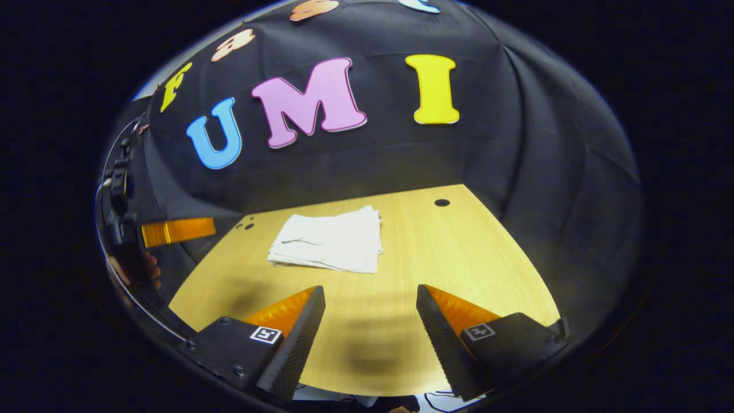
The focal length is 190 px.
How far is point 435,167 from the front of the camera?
649 mm

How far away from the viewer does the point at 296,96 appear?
441 millimetres

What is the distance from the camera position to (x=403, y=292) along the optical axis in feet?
1.11

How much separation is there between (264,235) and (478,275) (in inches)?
28.38

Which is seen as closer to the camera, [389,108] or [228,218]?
[389,108]

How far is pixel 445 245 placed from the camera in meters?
0.43

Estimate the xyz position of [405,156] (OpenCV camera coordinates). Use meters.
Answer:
(0.135, -0.222, 0.619)

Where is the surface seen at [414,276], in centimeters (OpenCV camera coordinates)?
(10.3, 16.2, 37.1)

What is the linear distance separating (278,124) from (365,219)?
0.47m

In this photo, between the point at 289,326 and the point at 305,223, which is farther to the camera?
the point at 305,223

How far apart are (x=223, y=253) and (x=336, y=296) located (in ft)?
1.88

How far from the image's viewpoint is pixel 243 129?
0.49 m

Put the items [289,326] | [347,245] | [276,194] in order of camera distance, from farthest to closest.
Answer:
[276,194]
[347,245]
[289,326]

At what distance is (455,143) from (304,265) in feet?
2.23

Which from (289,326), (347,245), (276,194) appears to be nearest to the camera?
(289,326)

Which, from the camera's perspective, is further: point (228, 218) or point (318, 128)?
point (228, 218)

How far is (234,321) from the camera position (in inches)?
2.46

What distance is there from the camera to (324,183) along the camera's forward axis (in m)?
0.69

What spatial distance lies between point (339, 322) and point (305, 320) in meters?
0.27

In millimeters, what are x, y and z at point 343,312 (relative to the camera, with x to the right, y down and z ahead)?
(-50, 233, 316)

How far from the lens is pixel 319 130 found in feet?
1.77

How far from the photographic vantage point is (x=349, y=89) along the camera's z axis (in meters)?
0.45

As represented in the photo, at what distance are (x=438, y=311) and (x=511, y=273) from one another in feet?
1.13
